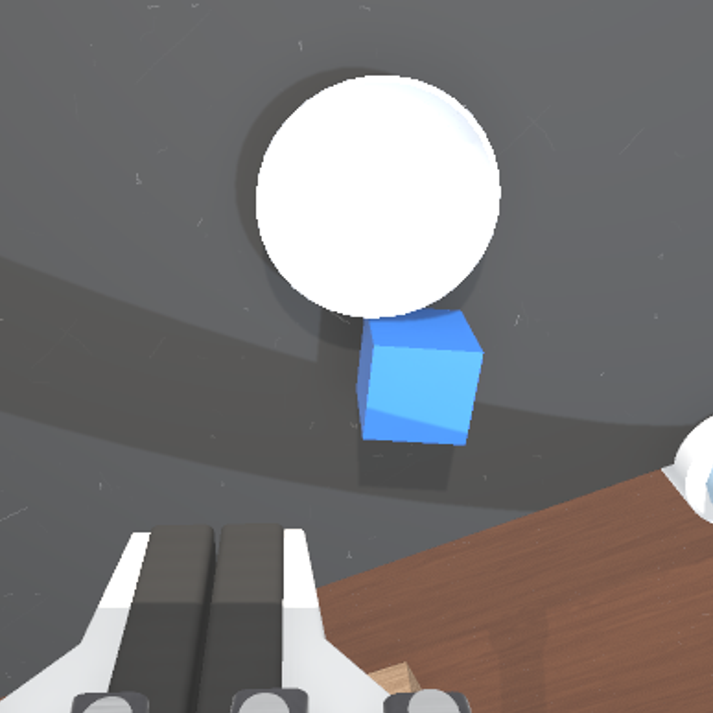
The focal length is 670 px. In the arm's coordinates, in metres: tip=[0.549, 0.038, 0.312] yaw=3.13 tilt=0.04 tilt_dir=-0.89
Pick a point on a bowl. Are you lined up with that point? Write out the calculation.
Bowl: pixel (378, 196)
Going straight down, the gripper lands at: (290, 158)
Gap right in the picture ≈ 0.050 m
Gap up in the picture ≈ -0.022 m
Picture right, in the arm's axes = (cos(yaw), sin(yaw)) = (cos(3.13), sin(3.13)) = (-1.000, 0.012)
Picture up, in the arm's axes = (-sin(yaw), cos(yaw)) = (-0.012, -1.000)
Move = gap right * picture right + gap up * picture up = 0.050 * (-1.000, 0.012) + (-0.022) * (-0.012, -1.000) = (-0.050, 0.023) m
New position = tip + move = (0.549, 0.038) + (-0.050, 0.023) = (0.499, 0.061) m
Length of the move = sqrt((-0.050)^2 + 0.023^2) = 0.055 m
Lined up (within 0.02 m)? 0.055 >= 0.02, so no
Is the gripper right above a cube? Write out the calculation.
Cube: pixel (417, 376)
Going straight down, the gripper lands at: (290, 158)
Gap right in the picture ≈ 0.071 m
Gap up in the picture ≈ -0.110 m
Picture right, in the arm's axes = (cos(yaw), sin(yaw)) = (cos(3.13), sin(3.13)) = (-1.000, 0.012)
Picture up, in the arm's axes = (-sin(yaw), cos(yaw)) = (-0.012, -1.000)
Move = gap right * picture right + gap up * picture up = 0.071 * (-1.000, 0.012) + (-0.110) * (-0.012, -1.000) = (-0.070, 0.111) m
New position = tip + move = (0.549, 0.038) + (-0.070, 0.111) = (0.479, 0.149) m
Length of the move = sqrt((-0.070)^2 + 0.111^2) = 0.131 m
Lined up (within 0.02 m)? 0.131 >= 0.02, so no
